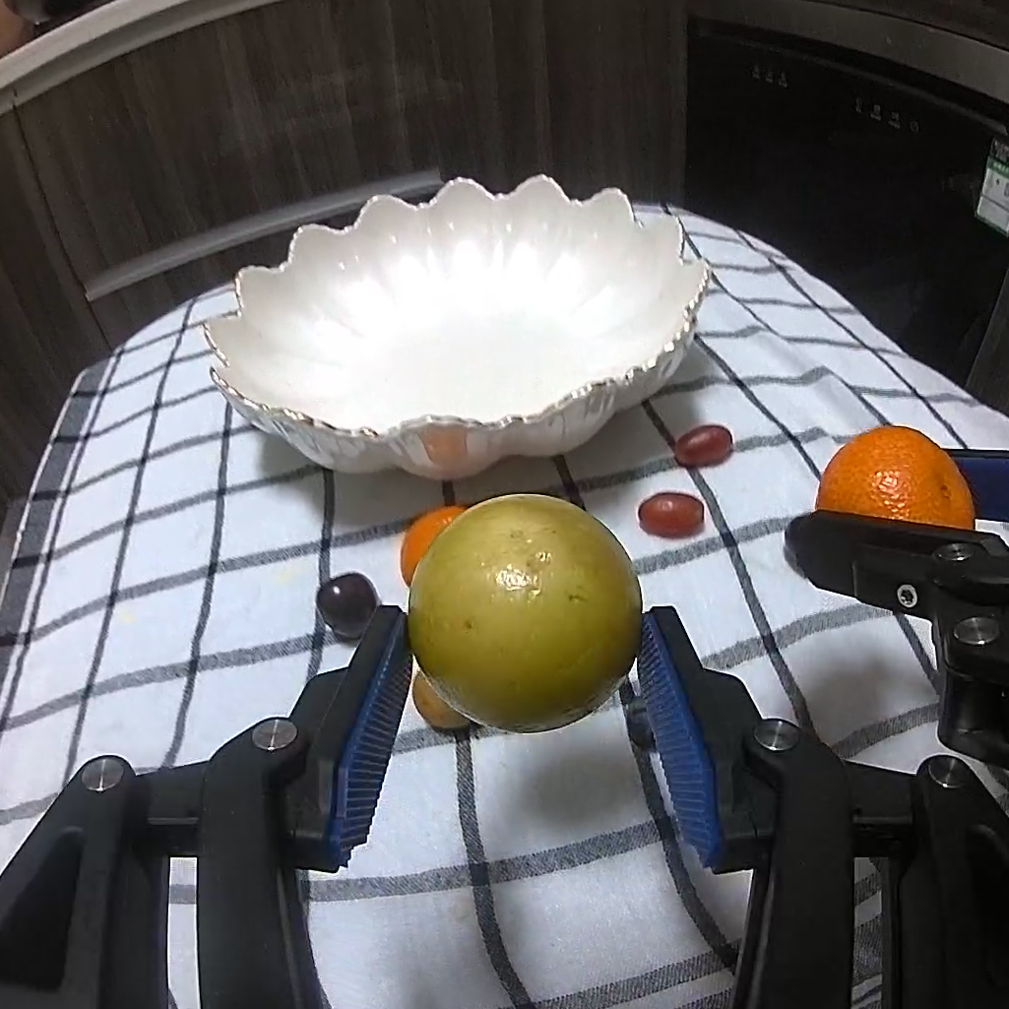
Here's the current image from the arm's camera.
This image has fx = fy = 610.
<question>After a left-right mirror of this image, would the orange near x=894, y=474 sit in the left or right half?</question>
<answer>left</answer>
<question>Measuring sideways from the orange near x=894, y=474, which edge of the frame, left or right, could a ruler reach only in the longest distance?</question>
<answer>left</answer>
